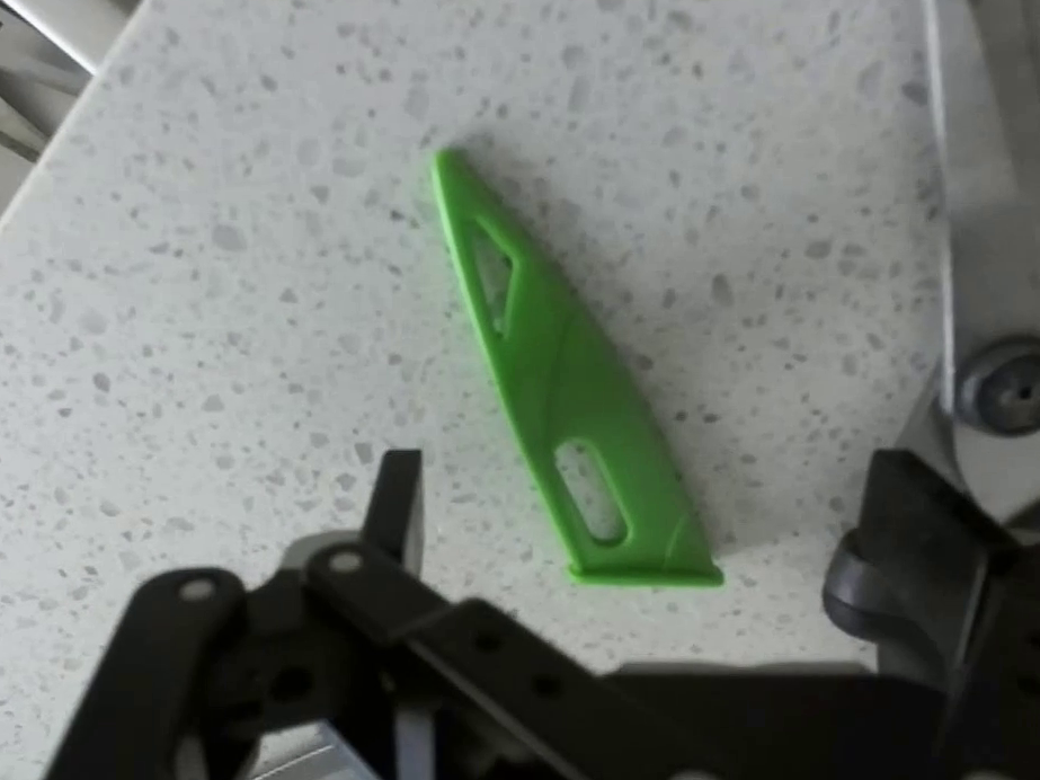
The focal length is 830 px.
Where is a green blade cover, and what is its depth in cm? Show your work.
Location: (572, 378)
Endpoints: (500, 400), (618, 351)
Span in the image = sqrt((618 - 500)^2 + (400 - 351)^2) = 128 px
Real span: about 2.4 cm
Depth = focal length * real span / span in the image = 830 * 2.4 / 128 = 15.6 cm
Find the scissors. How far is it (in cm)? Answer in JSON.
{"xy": [1013, 258], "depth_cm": 13.7}
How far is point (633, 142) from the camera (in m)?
0.14
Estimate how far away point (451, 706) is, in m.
0.09
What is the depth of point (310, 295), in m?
0.15
